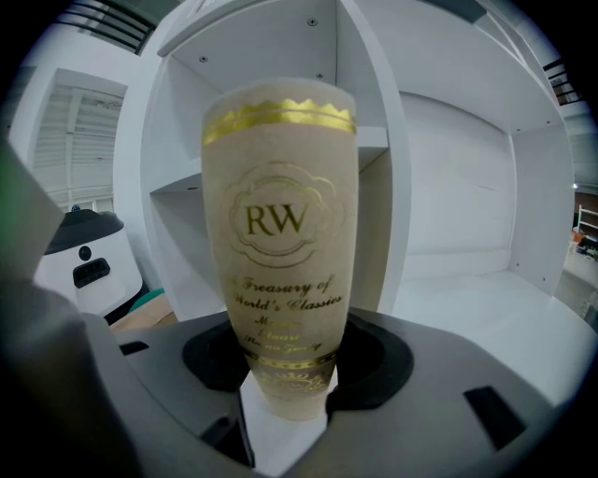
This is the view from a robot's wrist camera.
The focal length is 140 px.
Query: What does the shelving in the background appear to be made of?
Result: White laminated or painted board
Query: What is the distance between the spot at pixel column 411, row 237 and the tan book at pixel column 281, row 244, measured point to point?
Result: 38.0 centimetres
Query: closer one? the spot at pixel column 396, row 138 / the tan book at pixel column 281, row 244
Result: The tan book at pixel column 281, row 244
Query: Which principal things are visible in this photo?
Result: A tan book with gold decoration, a grey and black gripper, white shelving, and a white and black machine are visible.
Query: Work out how far the spot at pixel column 379, row 246 is from the camera's viewpoint.
Result: 10.5 centimetres
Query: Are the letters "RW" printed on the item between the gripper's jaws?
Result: Yes, the letters "RW" are printed on it.
